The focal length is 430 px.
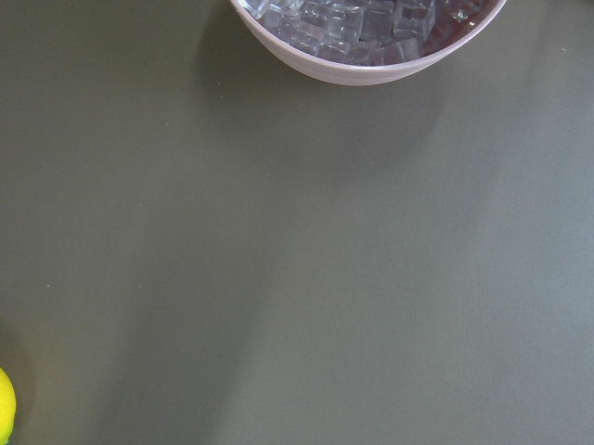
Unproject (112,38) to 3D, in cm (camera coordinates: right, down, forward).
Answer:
(-15.0, -14.8, 34.7)

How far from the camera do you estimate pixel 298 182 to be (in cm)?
33.9

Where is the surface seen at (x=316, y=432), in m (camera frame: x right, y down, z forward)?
(0.013, 0.159, 0.323)

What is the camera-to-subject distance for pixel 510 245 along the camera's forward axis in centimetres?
33.7

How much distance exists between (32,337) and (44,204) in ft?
0.337

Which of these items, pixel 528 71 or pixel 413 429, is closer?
pixel 413 429

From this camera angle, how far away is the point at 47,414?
1.054 ft

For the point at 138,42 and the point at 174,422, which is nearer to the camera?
the point at 174,422

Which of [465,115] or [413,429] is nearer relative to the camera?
[413,429]

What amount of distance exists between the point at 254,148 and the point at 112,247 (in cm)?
13.4

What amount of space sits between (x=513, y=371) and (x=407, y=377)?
0.082 meters

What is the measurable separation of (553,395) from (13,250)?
43.1cm

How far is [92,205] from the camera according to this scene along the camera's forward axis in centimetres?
33.5

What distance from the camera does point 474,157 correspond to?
0.343 meters

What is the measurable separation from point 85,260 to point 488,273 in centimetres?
31.3

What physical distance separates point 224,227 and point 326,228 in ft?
0.262

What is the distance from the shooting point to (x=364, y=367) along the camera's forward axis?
0.328 metres

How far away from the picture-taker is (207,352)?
32.7 cm

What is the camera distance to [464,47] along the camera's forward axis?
351 millimetres

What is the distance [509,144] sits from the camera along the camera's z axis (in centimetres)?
34.5

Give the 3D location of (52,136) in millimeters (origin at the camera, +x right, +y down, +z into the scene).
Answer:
(-195, -67, 339)
